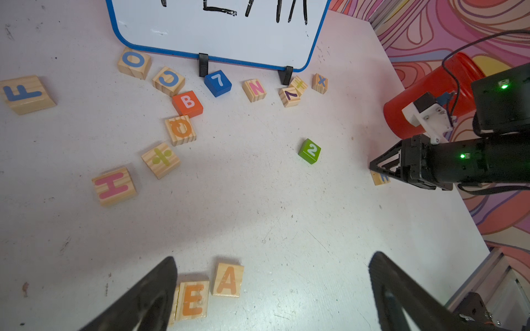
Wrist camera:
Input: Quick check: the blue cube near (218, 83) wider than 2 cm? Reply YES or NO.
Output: YES
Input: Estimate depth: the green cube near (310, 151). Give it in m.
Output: 0.307 m
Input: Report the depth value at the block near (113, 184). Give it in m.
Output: 0.188 m
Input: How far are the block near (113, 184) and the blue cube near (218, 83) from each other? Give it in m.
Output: 0.181 m
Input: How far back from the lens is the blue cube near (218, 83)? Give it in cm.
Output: 27.9 cm
